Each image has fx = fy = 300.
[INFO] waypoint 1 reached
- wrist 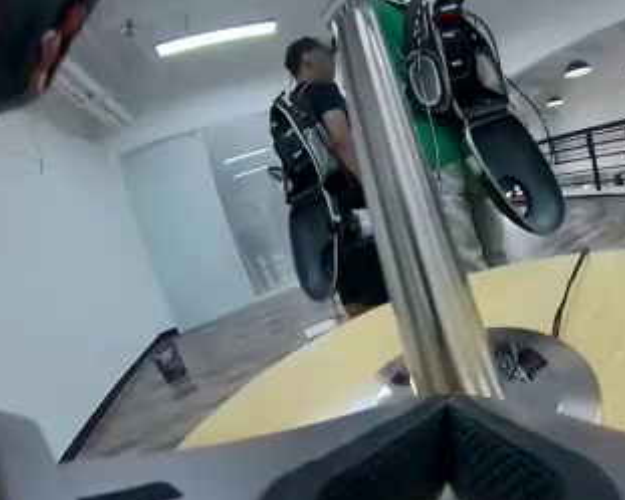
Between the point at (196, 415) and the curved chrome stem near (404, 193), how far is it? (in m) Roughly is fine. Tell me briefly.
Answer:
approx 2.3 m
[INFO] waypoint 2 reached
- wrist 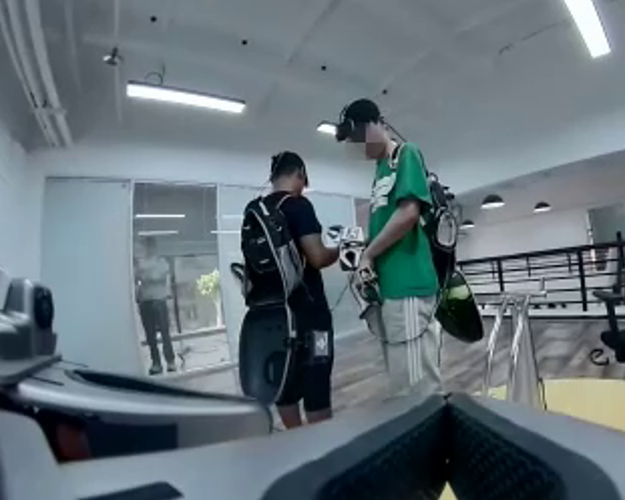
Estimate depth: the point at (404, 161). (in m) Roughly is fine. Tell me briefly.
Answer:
About 1.2 m from the camera.
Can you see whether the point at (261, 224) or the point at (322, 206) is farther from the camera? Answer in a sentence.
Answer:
The point at (322, 206) is further away.
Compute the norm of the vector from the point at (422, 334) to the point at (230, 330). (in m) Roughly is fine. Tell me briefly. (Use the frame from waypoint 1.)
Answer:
Somewhere around 3.7 m.
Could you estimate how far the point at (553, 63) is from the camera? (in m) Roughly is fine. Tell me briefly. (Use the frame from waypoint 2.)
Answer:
2.6 m from the camera.
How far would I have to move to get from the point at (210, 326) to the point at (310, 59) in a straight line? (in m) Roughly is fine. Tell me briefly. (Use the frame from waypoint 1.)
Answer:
Looks like 3.7 m.
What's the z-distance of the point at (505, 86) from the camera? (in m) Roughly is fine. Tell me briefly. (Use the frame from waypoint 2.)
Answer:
3.4 m from the camera.
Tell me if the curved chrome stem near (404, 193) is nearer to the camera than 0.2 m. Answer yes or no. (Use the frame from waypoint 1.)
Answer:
yes
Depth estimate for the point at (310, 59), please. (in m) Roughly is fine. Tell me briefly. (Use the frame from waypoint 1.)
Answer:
Estimated at 1.3 m.
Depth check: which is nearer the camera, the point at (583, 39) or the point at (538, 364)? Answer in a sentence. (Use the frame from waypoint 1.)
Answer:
It's the point at (538, 364).
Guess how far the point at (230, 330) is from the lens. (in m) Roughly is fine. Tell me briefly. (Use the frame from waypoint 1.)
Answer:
About 3.6 m.
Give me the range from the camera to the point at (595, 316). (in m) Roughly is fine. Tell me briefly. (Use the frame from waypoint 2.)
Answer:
Close to 2.5 m.
